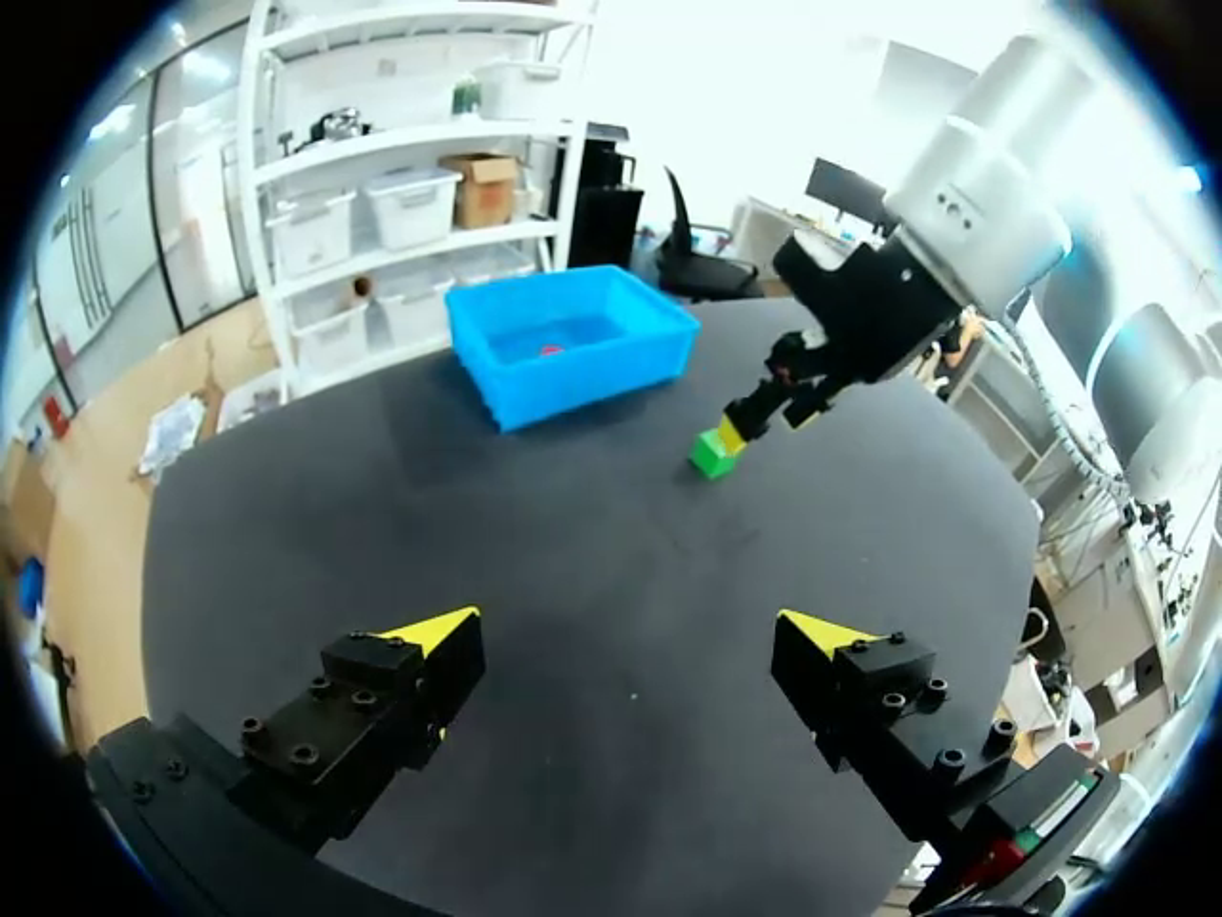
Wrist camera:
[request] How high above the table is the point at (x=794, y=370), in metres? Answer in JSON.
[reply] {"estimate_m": 0.154}
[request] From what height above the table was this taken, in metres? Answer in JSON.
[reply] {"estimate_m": 0.258}
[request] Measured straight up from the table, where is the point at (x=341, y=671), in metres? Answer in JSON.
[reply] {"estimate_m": 0.176}
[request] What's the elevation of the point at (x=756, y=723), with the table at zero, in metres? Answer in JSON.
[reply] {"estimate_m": 0.000}
